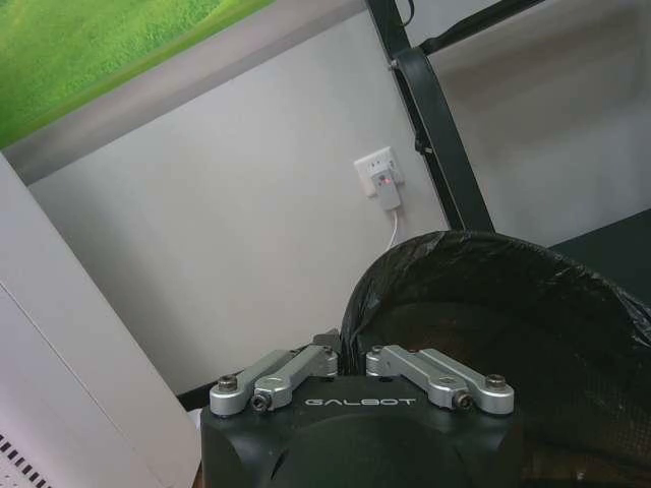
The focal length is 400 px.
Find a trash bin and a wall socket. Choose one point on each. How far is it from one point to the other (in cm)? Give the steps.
Trash bin: pixel (510, 307), depth: about 31.7 cm
Wall socket: pixel (373, 163), depth: about 85.1 cm
Difference across the image: about 23.6 cm
Depth difference = 85.1 - 31.7 = 53.4 cm
Distance = sqrt(difference across the image^2 + depth difference^2) = sqrt(23.6^2 + 53.4^2) = 58.4 cm
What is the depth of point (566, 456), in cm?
28.0
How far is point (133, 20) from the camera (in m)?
0.761
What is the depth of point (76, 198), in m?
0.884
